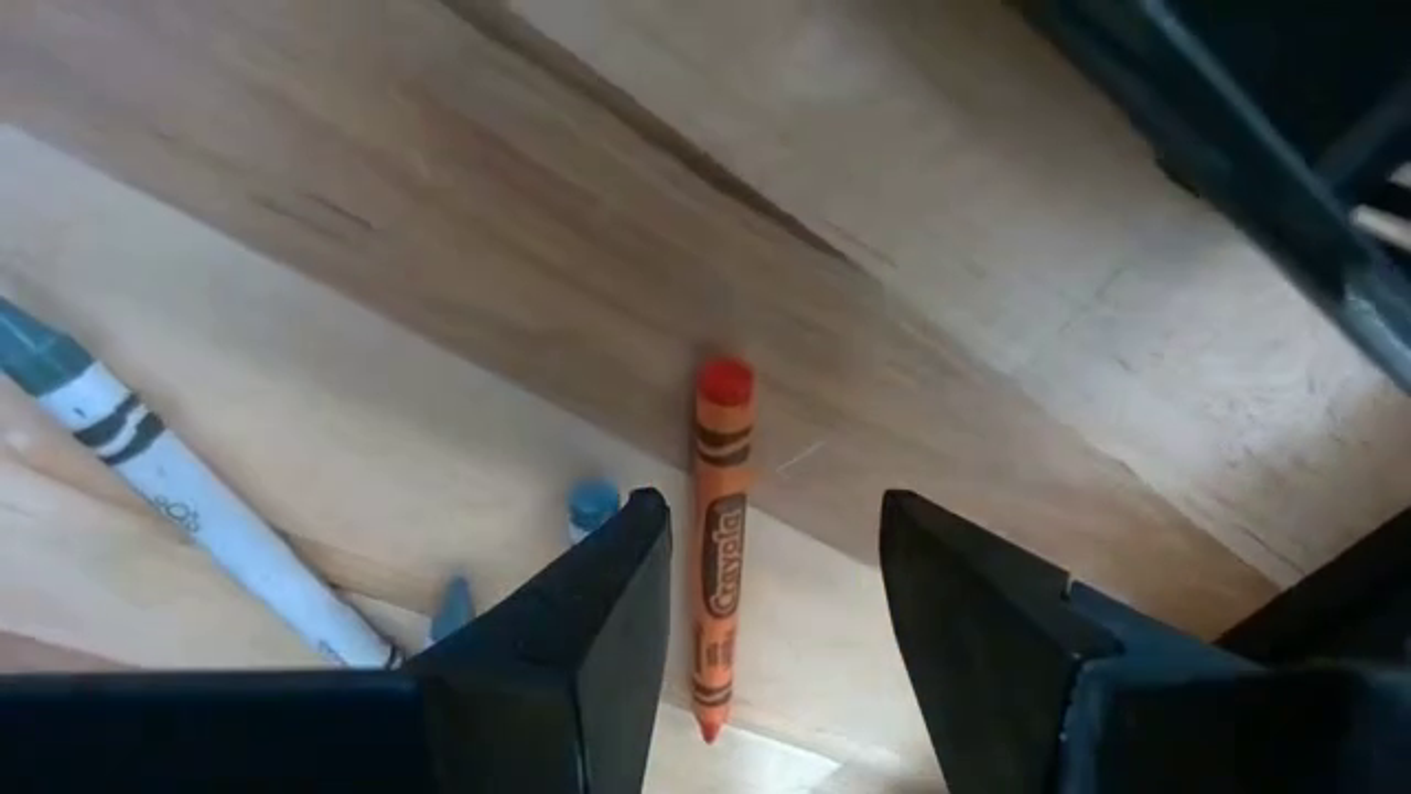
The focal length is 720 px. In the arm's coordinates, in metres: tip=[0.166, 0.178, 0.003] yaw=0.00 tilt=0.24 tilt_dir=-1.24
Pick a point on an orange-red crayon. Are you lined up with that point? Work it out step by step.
Orange-red crayon: pixel (728, 378)
Spot straight below the gripper: (775, 459)
Error right in the image ≈ -0.009 m
Error up in the image ≈ 0.019 m
Image right, in the arm's axes = (cos(yaw), sin(yaw)) = (cos(0.00), sin(0.00)) = (1.000, 0.000)
Image up, in the arm's axes = (-sin(yaw), cos(yaw)) = (0.000, 1.000)
Move = error right × image right + error up × image up = -0.009 × (1.000, 0.000) + 0.019 × (0.000, 1.000) = (-0.009, 0.019) m
New position = tip + move = (0.166, 0.178) + (-0.009, 0.019) = (0.157, 0.197) m
Length of the move = √((-0.009)² + 0.019²) = 0.021 m
Lined up (within 0.02 m)? 0.021 ≥ 0.02, so no
